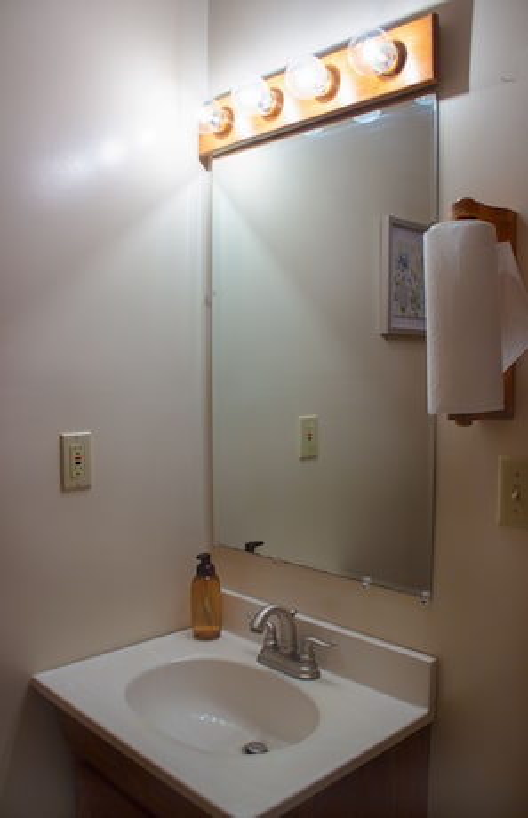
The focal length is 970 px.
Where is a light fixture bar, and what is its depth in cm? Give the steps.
Position in the image: (344, 95)
Edges: (200, 148), (436, 47)
Size in pixels = √((436 - 200)² + (148 - 47)²) = 257 px
Real size ≈ 46.1 cm
Depth = focal length × real size / size in pixels = 970 × 46.1 / 257 = 174.0 cm
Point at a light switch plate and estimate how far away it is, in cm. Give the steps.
Position in the image: (512, 491)
Edges: (512, 457), (512, 527)
Size in pixels = 527 - 457 = 70 px
Real size ≈ 11.2 cm
Depth = focal length × real size / size in pixels = 970 × 11.2 / 70 = 155.2 cm
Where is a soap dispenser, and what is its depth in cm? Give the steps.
Position in the image: (207, 600)
Edges: (205, 553), (207, 637)
Size in pixels = √((207 - 205)² + (637 - 553)²) = 84 px
Real size ≈ 16.8 cm
Depth = focal length × real size / size in pixels = 970 × 16.8 / 84 = 194.0 cm
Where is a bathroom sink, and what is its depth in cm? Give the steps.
Position in the image: (223, 705)
Edges: (127, 690), (317, 721)
Size in pixels = √((317 - 127)² + (721 - 690)²) = 193 px
Real size ≈ 35.6 cm
Depth = focal length × real size / size in pixels = 970 × 35.6 / 193 = 178.9 cm
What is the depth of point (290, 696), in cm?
174.2
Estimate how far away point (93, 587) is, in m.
1.86
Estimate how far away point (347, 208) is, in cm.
183.6
